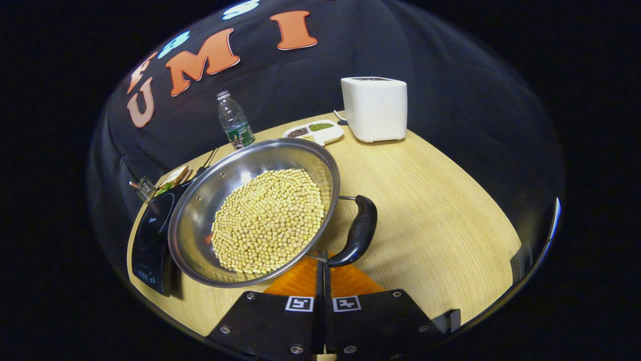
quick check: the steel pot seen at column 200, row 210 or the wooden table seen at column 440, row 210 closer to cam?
wooden table
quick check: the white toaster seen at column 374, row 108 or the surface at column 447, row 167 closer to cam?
surface at column 447, row 167
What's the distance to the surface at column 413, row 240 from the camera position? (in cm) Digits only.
16.1
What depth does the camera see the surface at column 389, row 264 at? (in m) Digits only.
0.147
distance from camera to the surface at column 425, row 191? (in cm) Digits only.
21.4
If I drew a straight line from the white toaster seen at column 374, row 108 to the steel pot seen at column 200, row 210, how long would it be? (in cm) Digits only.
40.3
